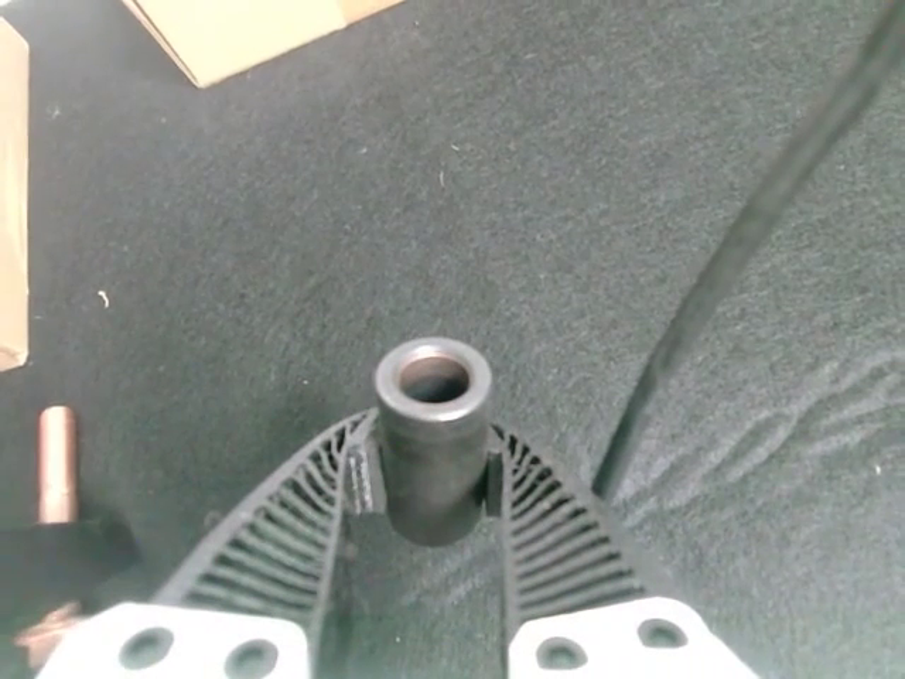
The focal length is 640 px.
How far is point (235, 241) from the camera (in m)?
0.211
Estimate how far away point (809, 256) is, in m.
0.174
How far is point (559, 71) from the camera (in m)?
0.209
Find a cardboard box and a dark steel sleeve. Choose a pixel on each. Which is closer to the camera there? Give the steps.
Cardboard box: at (215, 38), depth ≈ 21.9 cm
Dark steel sleeve: at (431, 382), depth ≈ 11.7 cm
Compare the depths: 11.7 < 21.9
Closer to the camera: dark steel sleeve
